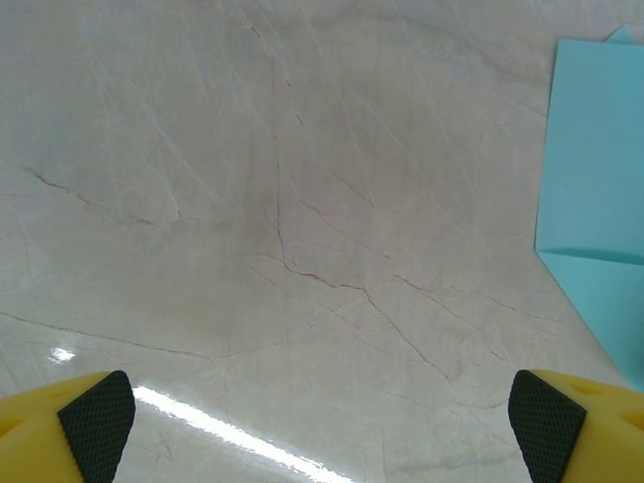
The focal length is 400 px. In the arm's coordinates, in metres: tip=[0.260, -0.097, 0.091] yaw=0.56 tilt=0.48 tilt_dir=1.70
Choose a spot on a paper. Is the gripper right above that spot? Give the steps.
Paper: at (589, 242)
Going straight down, the gripper lands at: (280, 322)
Error right in the image: about 0.150 m
Error up in the image: about 0.031 m
Image right, in the arm's axes = (cos(yaw), sin(yaw)) = (cos(0.56), sin(0.56)) = (0.847, 0.531)
Image up, in the arm's axes = (-sin(yaw), cos(yaw)) = (-0.531, 0.847)
Move = error right * image right + error up * image up = 0.150 * (0.847, 0.531) + 0.031 * (-0.531, 0.847) = (0.111, 0.106) m
New position = tip + move = (0.260, -0.097) + (0.111, 0.106) = (0.371, 0.009) m
Length of the move = sqrt(0.111^2 + 0.106^2) = 0.153 m
Lined up (within 0.02 m)? 0.153 >= 0.02, so no
